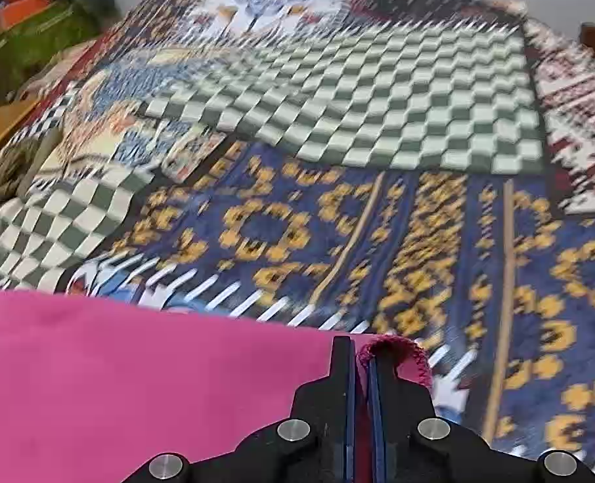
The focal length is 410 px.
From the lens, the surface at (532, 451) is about 9.8 centimetres away.
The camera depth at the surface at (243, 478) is 6.4 centimetres.
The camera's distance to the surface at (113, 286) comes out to 16.4 centimetres.
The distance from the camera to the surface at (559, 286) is 13.6 centimetres.
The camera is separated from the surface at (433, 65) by 28.1 centimetres.
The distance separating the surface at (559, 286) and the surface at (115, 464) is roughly 17.4 centimetres.
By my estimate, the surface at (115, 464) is 10.6 centimetres from the camera.
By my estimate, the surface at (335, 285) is 16.0 centimetres from the camera.
